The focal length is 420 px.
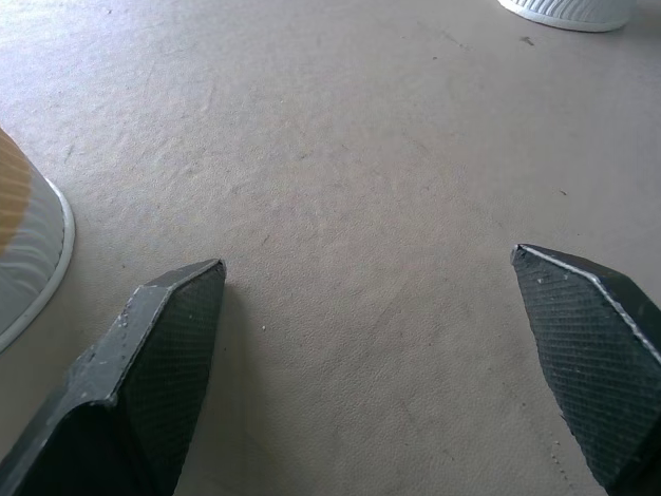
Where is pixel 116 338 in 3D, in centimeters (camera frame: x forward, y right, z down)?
(6.4, -3.3, 1.4)

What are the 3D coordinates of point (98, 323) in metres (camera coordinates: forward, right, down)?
(0.098, -0.055, 0.018)

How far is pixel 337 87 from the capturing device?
0.526 feet

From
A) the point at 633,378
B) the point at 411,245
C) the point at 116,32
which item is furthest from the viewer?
the point at 116,32

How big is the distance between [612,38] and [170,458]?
25.9 centimetres

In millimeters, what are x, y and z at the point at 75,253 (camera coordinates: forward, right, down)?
(109, -67, 2)

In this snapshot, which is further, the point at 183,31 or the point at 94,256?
the point at 183,31

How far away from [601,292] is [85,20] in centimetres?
21.7

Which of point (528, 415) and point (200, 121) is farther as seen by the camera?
point (200, 121)

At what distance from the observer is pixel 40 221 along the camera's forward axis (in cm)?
9.9

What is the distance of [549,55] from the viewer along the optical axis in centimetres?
19.0

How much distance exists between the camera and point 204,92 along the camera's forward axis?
0.15 meters

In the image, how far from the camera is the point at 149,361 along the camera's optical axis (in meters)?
0.06

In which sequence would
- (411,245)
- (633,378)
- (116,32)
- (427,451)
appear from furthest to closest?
(116,32)
(411,245)
(427,451)
(633,378)

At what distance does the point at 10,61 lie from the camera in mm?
158

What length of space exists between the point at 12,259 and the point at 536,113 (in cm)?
17.3

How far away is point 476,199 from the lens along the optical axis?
128 millimetres

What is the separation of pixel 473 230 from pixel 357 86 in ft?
0.26

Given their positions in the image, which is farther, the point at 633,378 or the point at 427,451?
the point at 427,451

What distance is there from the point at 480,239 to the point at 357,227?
0.04 meters

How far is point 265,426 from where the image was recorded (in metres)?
0.09

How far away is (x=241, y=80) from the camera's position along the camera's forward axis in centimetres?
15.9

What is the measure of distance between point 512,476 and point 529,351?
0.03 meters
